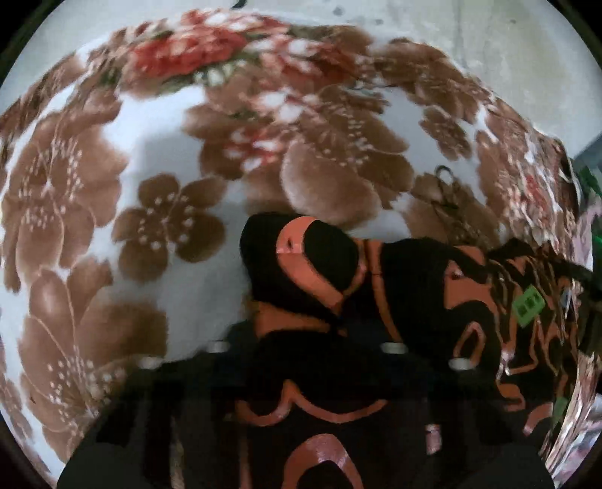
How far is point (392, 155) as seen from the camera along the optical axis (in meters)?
0.205

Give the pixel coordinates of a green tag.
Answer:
[529, 305]

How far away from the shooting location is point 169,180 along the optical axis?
0.449ft

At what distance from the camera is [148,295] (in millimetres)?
115

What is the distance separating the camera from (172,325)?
116 mm

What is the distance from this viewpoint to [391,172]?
201mm

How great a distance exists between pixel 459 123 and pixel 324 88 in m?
0.210

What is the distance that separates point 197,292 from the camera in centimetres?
12.8

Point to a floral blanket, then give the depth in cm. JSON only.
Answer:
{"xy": [169, 150], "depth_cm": 13.8}

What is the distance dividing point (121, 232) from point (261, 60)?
0.203 metres

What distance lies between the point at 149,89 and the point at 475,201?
0.377m

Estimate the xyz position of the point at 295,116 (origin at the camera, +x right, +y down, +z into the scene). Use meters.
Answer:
(-0.008, -0.111, 0.171)

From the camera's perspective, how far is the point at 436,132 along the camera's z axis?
0.229 metres

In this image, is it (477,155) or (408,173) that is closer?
(408,173)

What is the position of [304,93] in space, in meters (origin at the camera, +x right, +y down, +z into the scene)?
(0.000, -0.149, 0.187)

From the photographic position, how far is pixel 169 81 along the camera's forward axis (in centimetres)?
14.0

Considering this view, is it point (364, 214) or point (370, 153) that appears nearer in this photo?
point (364, 214)

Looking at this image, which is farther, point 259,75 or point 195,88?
point 259,75

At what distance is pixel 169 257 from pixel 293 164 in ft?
0.356
